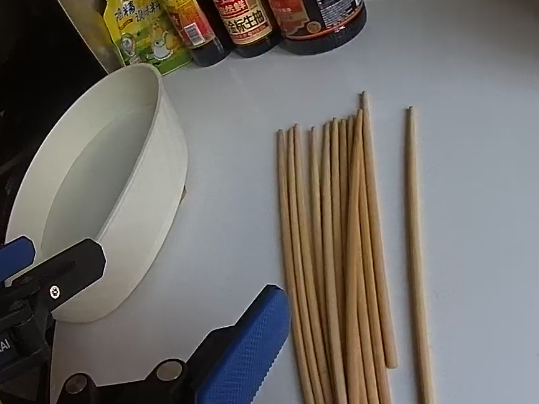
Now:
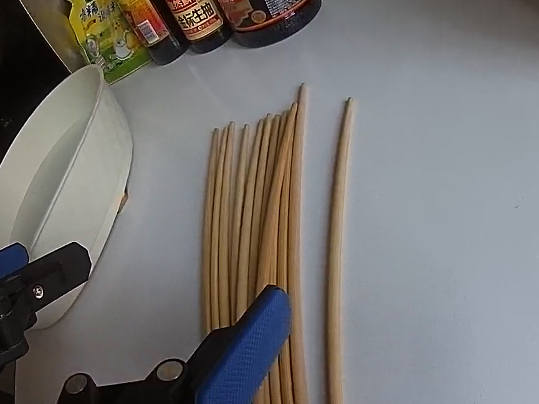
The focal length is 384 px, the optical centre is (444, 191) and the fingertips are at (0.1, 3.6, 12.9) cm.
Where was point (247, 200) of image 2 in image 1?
[325, 196]
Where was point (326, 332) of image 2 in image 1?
[412, 308]
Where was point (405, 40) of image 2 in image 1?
[451, 55]
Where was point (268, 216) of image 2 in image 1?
[350, 210]
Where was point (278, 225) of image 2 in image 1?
[359, 218]
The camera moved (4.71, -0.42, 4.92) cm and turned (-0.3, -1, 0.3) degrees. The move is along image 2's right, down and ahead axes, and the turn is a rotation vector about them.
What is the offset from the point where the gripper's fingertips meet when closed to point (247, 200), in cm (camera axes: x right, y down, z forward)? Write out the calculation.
In image 1: (325, 196)
Lens distortion: too large to triangulate
Depth ≈ 23.3 cm
Right of the camera ≈ -13.2 cm
Down from the camera ≈ 0.6 cm
From the fingertips = (right, down, depth) − fingertips = (-13.2, 0.6, 23.3) − (0.1, 3.6, 12.9) = (-13.3, -3.0, 10.4) cm
If I closed now, would that point be between the fingertips? no
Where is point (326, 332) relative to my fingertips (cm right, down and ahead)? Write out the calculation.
In image 1: (412, 308)
Lens distortion: too large to triangulate
Depth ≈ 18.9 cm
Right of the camera ≈ -6.3 cm
Down from the camera ≈ 7.6 cm
From the fingertips = (right, down, depth) − fingertips = (-6.3, 7.6, 18.9) − (0.1, 3.6, 12.9) = (-6.4, 4.0, 6.0) cm
If I closed now, would that point be between the fingertips? no
